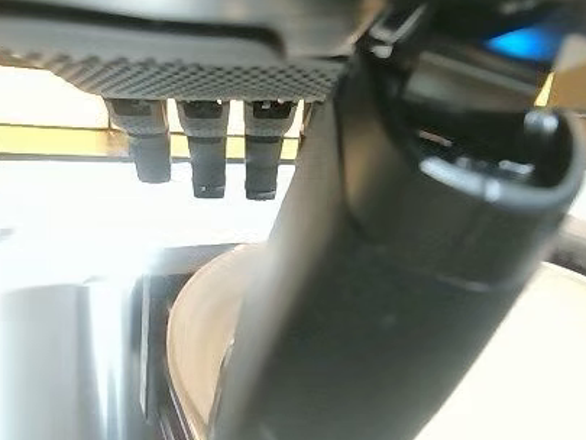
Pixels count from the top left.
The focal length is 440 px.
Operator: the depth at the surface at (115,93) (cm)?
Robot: The depth is 8.7 centimeters.
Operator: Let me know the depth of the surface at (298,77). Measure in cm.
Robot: It's 7.8 centimeters away.
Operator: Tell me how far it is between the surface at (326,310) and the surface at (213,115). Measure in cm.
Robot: I'd say 9.4 centimeters.
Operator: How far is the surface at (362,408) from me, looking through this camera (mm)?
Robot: About 67 millimeters.
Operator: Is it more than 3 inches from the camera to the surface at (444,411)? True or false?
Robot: True.
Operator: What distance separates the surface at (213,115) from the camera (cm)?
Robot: Maybe 13.6 centimeters.
